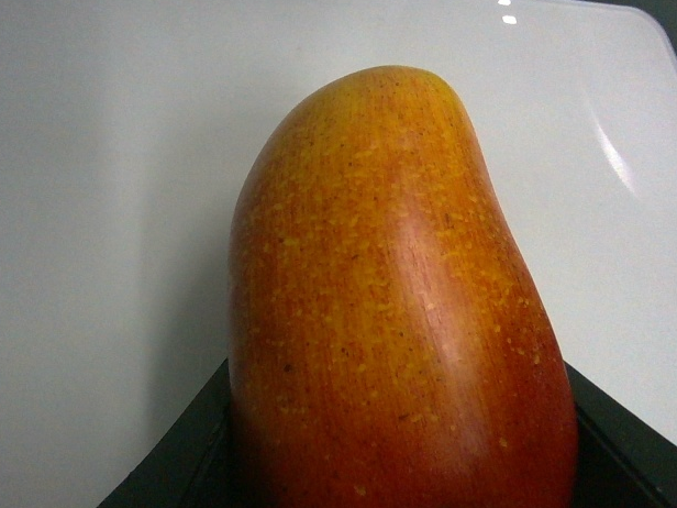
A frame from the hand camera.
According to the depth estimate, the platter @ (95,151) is 12.4 centimetres from the camera.
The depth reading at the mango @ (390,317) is 5.9 centimetres.
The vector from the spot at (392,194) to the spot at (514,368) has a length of 3.1 centimetres.
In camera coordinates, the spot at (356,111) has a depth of 7.2 centimetres.
